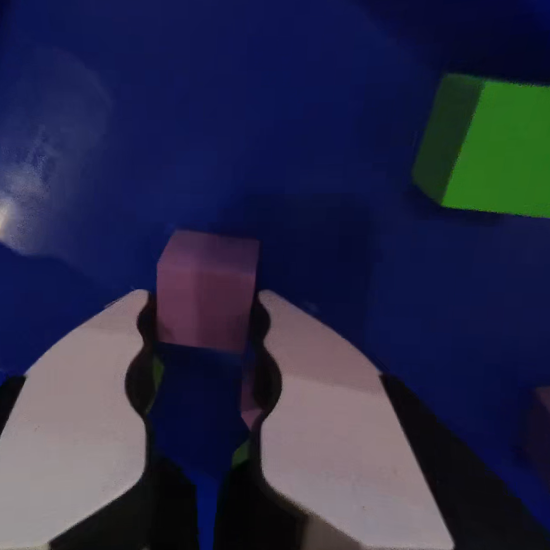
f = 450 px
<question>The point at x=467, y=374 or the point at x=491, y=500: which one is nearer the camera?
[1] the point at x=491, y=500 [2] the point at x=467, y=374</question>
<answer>1</answer>
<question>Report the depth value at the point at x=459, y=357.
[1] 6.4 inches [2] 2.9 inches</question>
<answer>1</answer>
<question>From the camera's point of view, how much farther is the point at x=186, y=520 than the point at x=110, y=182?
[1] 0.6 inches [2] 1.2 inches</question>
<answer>2</answer>
